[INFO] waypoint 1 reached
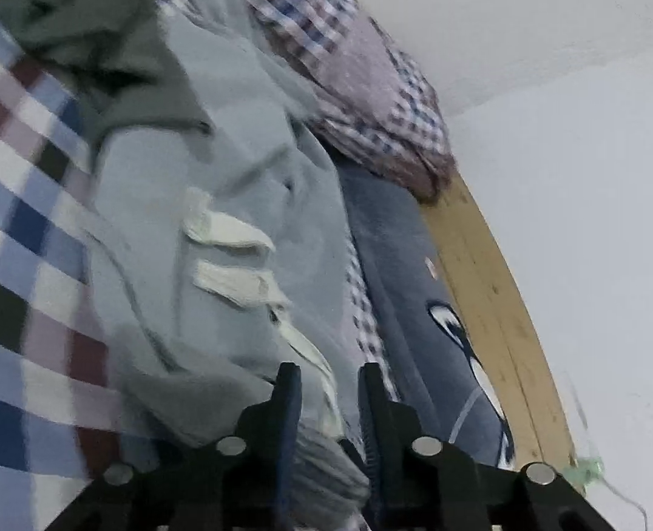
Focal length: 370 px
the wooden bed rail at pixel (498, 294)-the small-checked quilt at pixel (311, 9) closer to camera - the small-checked quilt
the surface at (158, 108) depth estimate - 8.4in
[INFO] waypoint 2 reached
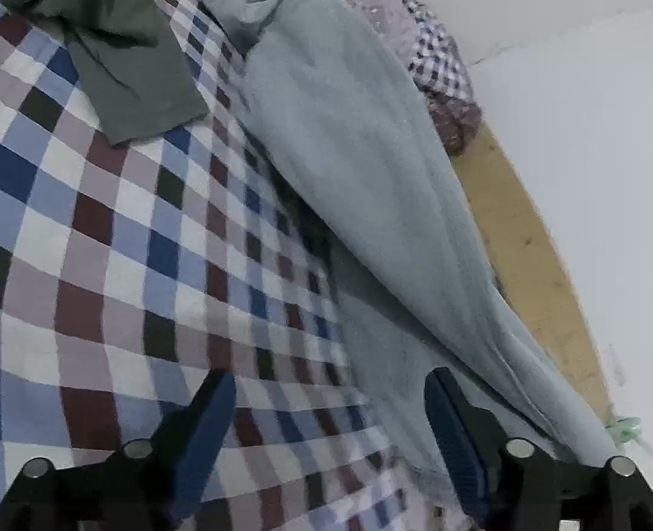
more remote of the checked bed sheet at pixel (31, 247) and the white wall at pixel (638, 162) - the white wall
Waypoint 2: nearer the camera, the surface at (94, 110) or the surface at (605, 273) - the surface at (94, 110)
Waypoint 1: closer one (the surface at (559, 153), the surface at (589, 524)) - the surface at (589, 524)
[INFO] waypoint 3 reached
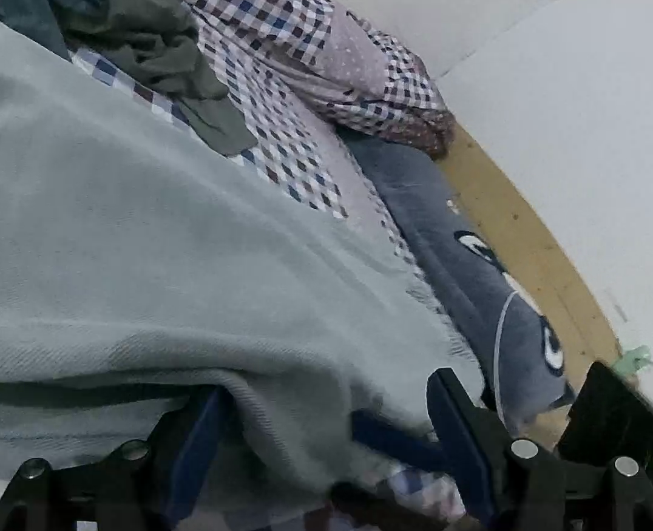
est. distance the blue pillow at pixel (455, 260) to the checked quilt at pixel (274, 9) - 29.2in
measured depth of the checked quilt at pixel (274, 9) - 27.7in
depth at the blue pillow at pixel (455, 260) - 34.5in
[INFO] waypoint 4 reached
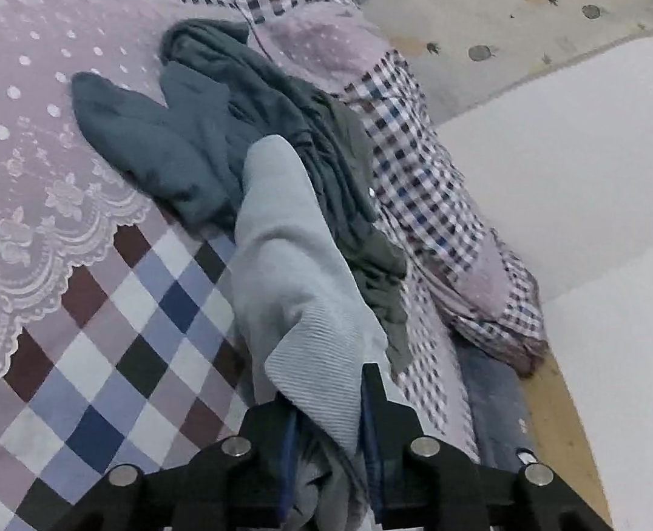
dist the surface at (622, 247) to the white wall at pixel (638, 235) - 4.7in
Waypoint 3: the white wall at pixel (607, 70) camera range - 41.5in
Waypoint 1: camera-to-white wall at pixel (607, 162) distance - 43.1in
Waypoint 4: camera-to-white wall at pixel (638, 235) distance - 56.8in
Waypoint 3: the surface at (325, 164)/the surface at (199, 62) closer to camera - the surface at (199, 62)
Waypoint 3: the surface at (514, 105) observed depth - 50.5in
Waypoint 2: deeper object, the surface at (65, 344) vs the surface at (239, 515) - the surface at (239, 515)
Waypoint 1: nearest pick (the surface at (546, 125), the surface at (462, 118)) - the surface at (546, 125)
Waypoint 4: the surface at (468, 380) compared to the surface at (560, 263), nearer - the surface at (468, 380)
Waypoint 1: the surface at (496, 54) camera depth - 48.1in
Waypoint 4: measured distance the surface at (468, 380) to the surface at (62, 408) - 50.8in
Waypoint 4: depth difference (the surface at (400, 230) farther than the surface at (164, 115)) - 30.6in
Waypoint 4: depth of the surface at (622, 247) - 58.6in
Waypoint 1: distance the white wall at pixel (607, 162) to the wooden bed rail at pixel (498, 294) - 29.5in
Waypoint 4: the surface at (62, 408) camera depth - 4.9in
